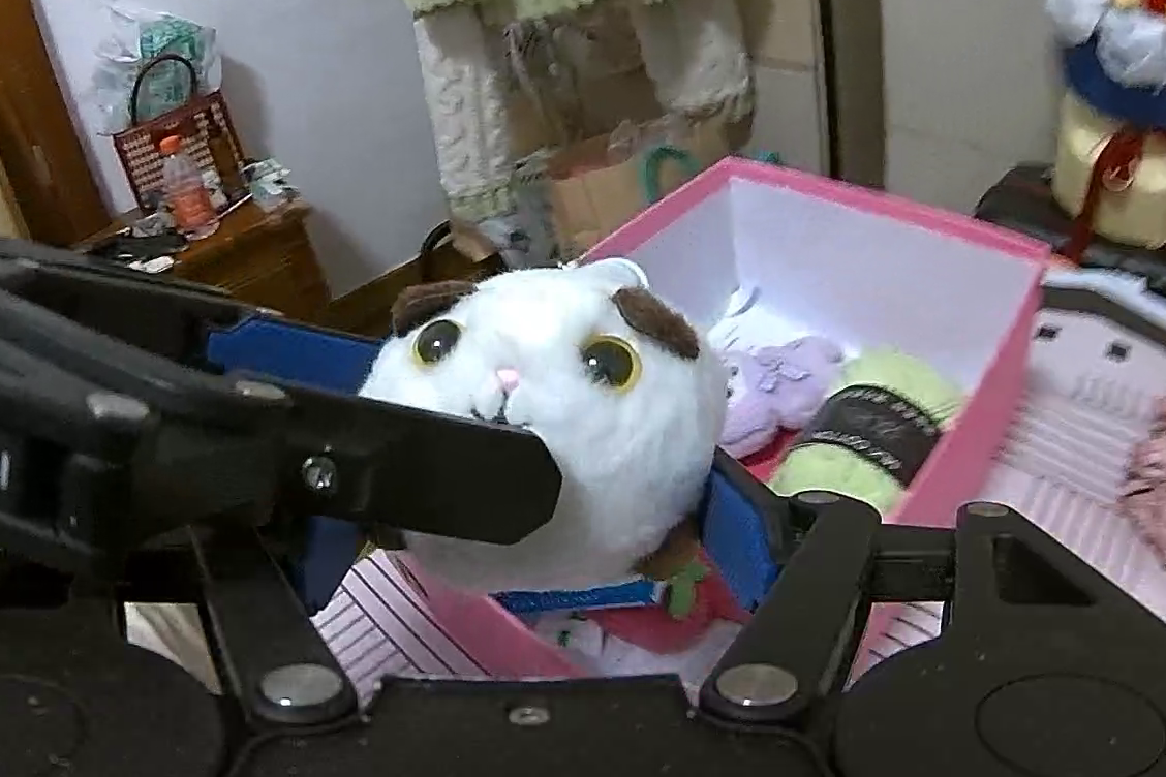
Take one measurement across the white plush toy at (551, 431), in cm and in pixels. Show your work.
Actual span ~ 5.8 cm
Endpoints: (524, 270), (578, 587)
Span in the image = sqrt((578 - 524)**2 + (587 - 270)**2) = 322 px
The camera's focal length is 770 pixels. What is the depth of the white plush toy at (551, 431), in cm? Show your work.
Distance = focal length * actual span / span in the image = 770 * 5.8 / 322 = 13.9 cm
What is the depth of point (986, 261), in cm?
34.0
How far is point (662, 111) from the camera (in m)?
1.441
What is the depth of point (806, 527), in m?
0.102
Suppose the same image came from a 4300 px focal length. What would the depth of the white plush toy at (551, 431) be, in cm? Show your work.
Distance = focal length * actual span / span in the image = 4300 * 5.8 / 322 = 77.5 cm
